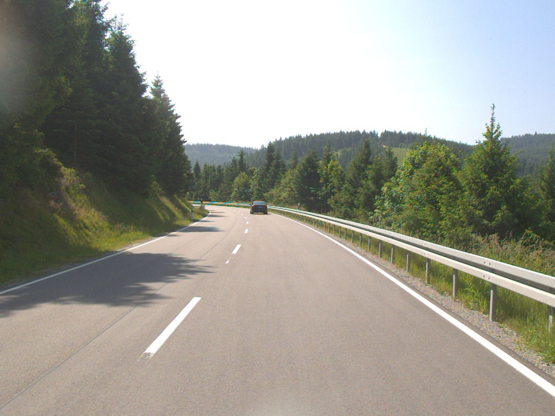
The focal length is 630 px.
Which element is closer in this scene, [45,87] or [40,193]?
[45,87]

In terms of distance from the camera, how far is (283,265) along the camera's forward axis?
15145 millimetres

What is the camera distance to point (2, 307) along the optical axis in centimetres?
965

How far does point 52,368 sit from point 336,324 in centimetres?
346

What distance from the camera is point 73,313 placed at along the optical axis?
889cm

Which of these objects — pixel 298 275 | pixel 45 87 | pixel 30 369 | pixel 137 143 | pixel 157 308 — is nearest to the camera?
pixel 30 369

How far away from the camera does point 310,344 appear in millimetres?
6851

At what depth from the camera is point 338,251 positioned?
19399 millimetres

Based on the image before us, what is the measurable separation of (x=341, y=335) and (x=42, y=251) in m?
12.4

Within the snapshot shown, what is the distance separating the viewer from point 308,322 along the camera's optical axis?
7972mm

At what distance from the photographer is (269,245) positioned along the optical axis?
848 inches

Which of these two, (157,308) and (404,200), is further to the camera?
(404,200)

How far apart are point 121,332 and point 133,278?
5.60 metres

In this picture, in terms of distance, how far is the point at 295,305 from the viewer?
31.1ft

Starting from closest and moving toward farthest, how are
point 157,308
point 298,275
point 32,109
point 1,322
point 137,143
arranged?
point 1,322 < point 157,308 < point 298,275 < point 32,109 < point 137,143

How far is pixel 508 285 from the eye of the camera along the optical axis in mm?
8062

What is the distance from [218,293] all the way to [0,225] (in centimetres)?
1090

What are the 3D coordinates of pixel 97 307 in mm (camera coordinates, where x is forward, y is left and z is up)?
(9369, 2647, -1397)

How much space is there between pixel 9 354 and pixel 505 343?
525 cm

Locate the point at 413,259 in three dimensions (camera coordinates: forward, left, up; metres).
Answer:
(14.58, -3.19, -1.14)

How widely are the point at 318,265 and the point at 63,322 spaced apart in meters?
7.87

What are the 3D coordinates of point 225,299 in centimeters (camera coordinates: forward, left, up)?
(995, 82, -138)

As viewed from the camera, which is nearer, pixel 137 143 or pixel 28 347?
pixel 28 347
